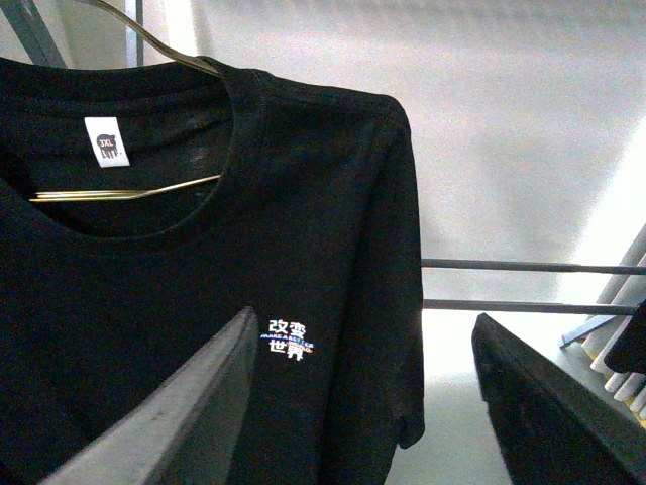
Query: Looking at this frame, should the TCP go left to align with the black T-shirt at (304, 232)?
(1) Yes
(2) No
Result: (1)
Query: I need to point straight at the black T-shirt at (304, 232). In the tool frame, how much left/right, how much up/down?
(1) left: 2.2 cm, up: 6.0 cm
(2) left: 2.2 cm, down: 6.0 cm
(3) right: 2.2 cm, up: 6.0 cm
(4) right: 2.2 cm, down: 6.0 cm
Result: (2)
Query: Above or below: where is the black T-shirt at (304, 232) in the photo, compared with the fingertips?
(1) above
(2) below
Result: (1)
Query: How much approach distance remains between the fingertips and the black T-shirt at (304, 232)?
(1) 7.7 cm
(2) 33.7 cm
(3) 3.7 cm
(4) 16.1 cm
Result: (4)
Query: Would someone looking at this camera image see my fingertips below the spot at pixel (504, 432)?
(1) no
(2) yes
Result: (1)
